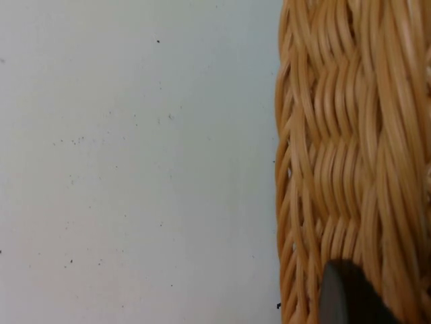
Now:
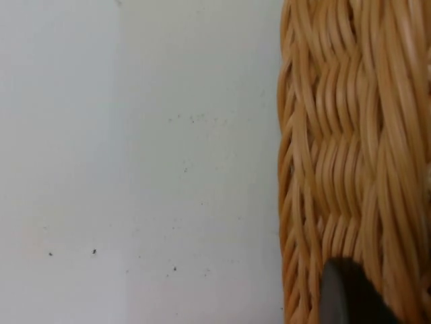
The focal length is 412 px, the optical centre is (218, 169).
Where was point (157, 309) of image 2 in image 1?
[58, 293]
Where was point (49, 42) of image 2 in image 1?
out of view
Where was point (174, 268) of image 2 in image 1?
[69, 259]
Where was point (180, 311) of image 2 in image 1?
[79, 293]
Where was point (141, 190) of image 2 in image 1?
[32, 198]
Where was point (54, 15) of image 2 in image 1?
out of view
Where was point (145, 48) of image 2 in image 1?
[24, 86]
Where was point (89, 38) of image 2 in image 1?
out of view
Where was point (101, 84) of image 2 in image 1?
out of view
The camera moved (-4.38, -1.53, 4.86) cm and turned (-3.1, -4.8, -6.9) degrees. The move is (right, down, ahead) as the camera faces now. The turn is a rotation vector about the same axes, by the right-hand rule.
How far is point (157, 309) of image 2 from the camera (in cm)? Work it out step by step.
In image 1: (58, 293)
Lens distortion: small
Without the rotation = (58, 293) rotated by (3.1, 4.8, 6.9) degrees = (87, 249)
Parallax in x = 87 − 157 = -70 px
Pixels from centre = 87 − 218 = -131 px
Depth = (focal length × move right − pixels from centre × move ahead) / parallax = (412 × (-4.38) − (-131) × 4.86) / (-70) = (-1804.56 − (-636.66)) / (-70) = -1167.9 / (-70) = 16.7 cm
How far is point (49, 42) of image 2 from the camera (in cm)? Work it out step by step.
In image 1: out of view, so can't triangulate
Depth by eye ≈ 14.5 cm
